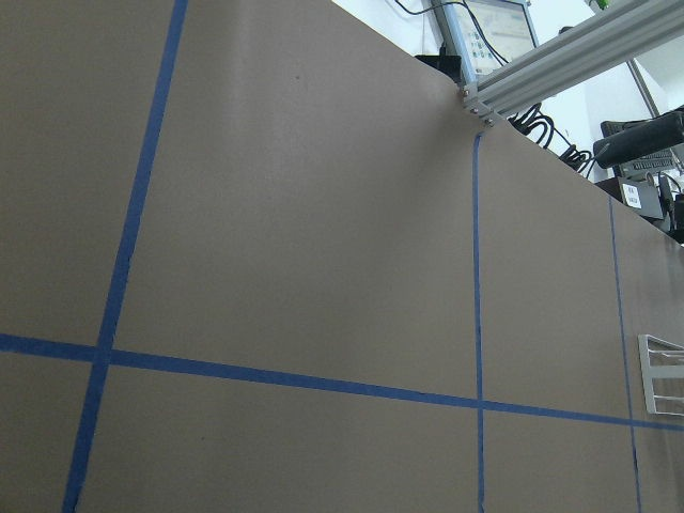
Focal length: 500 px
I'd like the distance from the camera to the rack @ (x=663, y=374). Use millimetres. Answer in a sentence. -> From the viewpoint of this photo, the rack @ (x=663, y=374) is 822 mm away.
How far is the point at (x=683, y=412) located from the rack @ (x=663, y=374) (millimetres)? Tell me briefly. -> Straight-line distance, the point at (x=683, y=412) to the rack @ (x=663, y=374): 172 mm.
Taking 160 mm as the threshold, is the point at (x=135, y=249) beyond it from the camera? (yes/no) -> yes
Looking at this photo, what's the depth of the point at (x=424, y=476) (millimetres)? Answer in a sentence. -> From where the picture was taken, the point at (x=424, y=476) is about 482 mm away.
What's the front-to-back distance from the point at (x=487, y=421) to the point at (x=683, y=412), relative to the camera (millimetres)? Answer in a sentence. -> How much farther the point at (x=683, y=412) is than the point at (x=487, y=421) from the camera: 363 mm.
Check which of the point at (x=182, y=460) and the point at (x=293, y=81) is farther from the camera. Answer in a sentence. -> Checking the point at (x=182, y=460) against the point at (x=293, y=81), the farther from the camera turns out to be the point at (x=293, y=81).
